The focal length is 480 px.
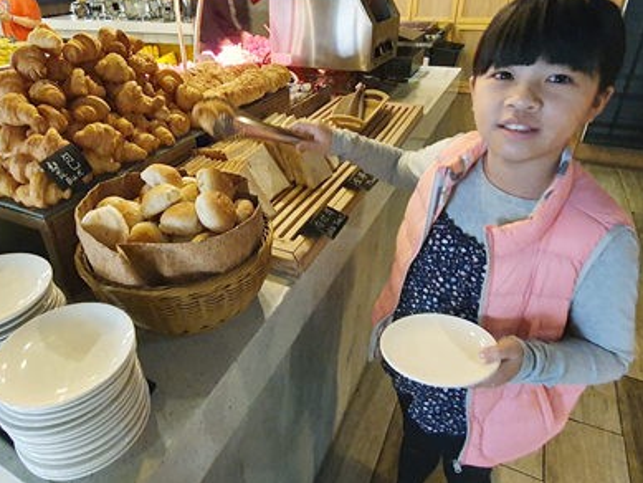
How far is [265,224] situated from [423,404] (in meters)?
0.70

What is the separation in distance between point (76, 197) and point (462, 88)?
497cm

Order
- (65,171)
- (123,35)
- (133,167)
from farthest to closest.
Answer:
(123,35) > (133,167) > (65,171)

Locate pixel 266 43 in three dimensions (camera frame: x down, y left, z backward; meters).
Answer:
(-1.13, 0.32, -2.66)

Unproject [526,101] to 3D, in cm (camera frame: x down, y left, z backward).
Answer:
(-25, -36, -89)

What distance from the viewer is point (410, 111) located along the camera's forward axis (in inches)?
87.8

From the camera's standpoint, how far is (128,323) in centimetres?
77

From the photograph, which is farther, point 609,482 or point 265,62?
point 265,62

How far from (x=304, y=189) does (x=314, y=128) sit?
25 centimetres

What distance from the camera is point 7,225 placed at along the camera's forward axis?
114 cm

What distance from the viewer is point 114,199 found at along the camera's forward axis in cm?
98

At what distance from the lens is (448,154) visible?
1.19m

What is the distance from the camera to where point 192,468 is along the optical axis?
2.84 ft

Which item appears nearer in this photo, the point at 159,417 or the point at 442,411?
the point at 159,417

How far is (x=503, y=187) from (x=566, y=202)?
127mm

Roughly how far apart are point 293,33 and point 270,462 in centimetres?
197

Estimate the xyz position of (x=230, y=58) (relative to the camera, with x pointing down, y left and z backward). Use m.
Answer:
(-0.92, 0.47, -2.33)

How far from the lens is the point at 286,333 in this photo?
1207 millimetres

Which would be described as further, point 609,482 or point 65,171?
point 609,482

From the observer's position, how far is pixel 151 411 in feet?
2.75

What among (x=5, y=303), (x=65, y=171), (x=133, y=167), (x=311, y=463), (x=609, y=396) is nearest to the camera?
(x=5, y=303)

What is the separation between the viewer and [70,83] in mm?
1244

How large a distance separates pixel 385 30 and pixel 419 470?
6.61ft
